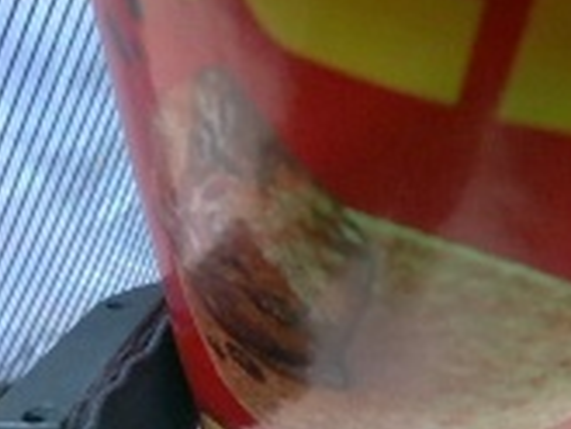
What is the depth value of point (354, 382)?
Somewhere near 2.3 inches.

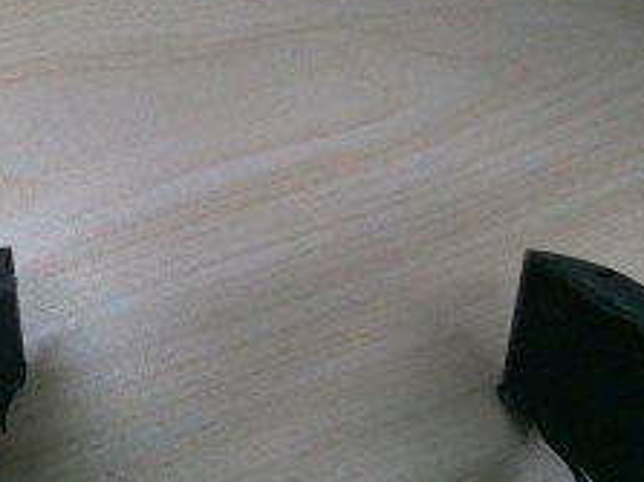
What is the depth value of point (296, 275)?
Somewhere near 4.4 inches.

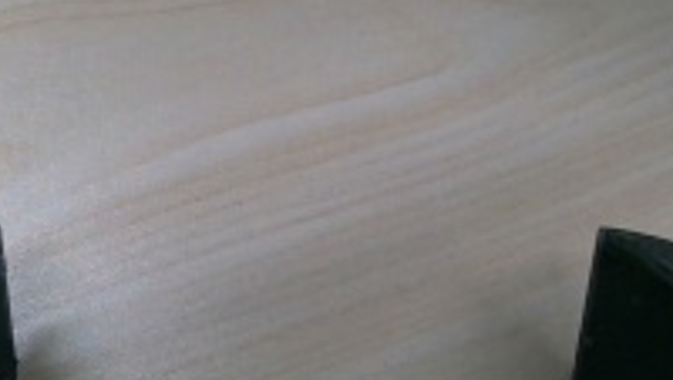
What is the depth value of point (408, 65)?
Somewhere near 5.3 inches.

